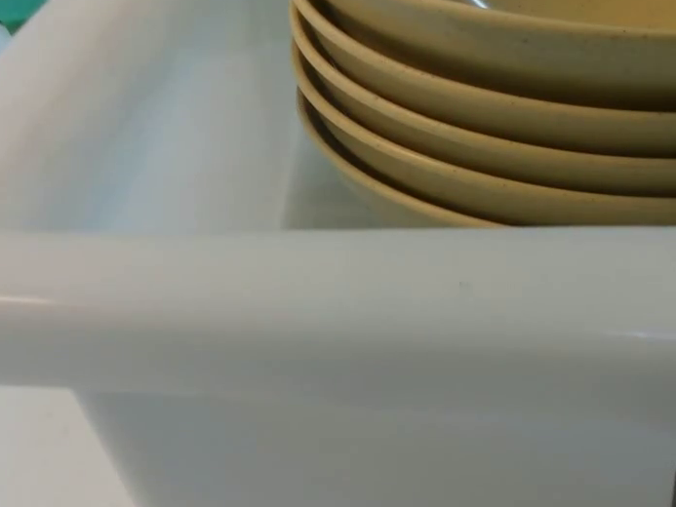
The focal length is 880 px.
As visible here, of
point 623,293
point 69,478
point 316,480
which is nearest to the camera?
point 623,293

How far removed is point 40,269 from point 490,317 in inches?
2.88

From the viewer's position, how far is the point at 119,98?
0.766 feet

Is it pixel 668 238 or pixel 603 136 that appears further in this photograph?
pixel 603 136

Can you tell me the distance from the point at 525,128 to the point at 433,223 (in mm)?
46

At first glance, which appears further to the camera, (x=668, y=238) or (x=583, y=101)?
(x=583, y=101)

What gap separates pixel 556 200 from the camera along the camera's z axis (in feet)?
0.791

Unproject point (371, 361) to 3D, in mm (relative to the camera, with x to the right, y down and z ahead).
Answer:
(5, 17, 134)

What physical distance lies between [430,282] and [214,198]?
19.0cm

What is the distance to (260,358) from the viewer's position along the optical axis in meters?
0.138

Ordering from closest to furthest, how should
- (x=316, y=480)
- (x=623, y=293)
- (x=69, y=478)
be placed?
(x=623, y=293), (x=316, y=480), (x=69, y=478)

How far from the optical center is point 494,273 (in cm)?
13.8

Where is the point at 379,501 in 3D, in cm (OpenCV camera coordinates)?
(0.9, 5.4, 19.0)

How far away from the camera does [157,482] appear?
200mm

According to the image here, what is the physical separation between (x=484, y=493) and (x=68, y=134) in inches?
4.76

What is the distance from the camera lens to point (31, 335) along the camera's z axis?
0.470 ft

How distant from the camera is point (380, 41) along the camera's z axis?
0.257 m

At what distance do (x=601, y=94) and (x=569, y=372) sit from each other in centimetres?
12.1

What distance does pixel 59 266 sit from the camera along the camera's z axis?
149mm

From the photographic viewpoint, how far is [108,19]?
249 millimetres

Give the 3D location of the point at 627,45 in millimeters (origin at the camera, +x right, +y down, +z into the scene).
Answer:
(71, -51, 214)

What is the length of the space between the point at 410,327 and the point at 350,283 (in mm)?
13

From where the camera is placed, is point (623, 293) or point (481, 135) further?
point (481, 135)
